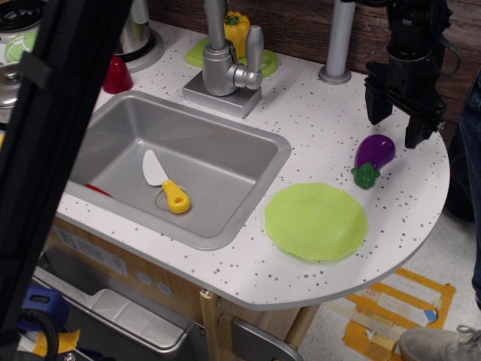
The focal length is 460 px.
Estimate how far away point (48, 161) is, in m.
0.17
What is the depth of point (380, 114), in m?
0.52
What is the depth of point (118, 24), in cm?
16.6
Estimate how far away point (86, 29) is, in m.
0.16
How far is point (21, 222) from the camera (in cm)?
17.5
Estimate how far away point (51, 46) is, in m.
0.16
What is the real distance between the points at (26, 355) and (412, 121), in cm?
38.7
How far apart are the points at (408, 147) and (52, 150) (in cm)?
40.4
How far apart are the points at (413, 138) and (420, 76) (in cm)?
6.4
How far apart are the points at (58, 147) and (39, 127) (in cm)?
1.2
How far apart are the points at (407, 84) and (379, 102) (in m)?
0.06
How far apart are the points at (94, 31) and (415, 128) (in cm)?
37.4
